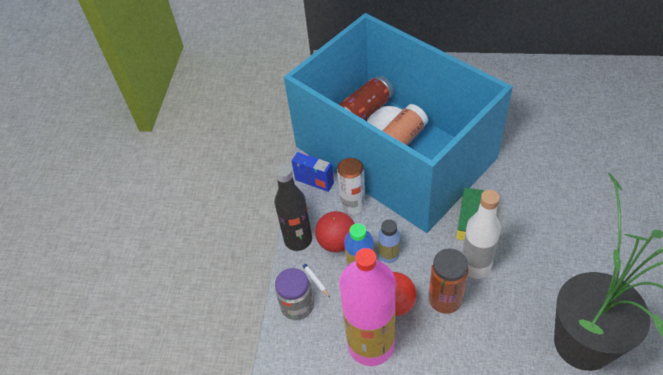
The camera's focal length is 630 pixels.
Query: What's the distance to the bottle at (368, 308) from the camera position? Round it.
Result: about 3 feet
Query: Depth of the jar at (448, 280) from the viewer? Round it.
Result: about 4 feet
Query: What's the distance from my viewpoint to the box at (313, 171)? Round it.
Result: about 4 feet
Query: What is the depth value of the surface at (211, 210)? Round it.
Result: about 8 feet
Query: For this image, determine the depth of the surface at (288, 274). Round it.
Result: about 4 feet
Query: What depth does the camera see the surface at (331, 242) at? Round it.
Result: about 4 feet
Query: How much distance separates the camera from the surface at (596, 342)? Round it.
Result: about 3 feet
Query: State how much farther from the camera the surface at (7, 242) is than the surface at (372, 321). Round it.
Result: about 4 feet
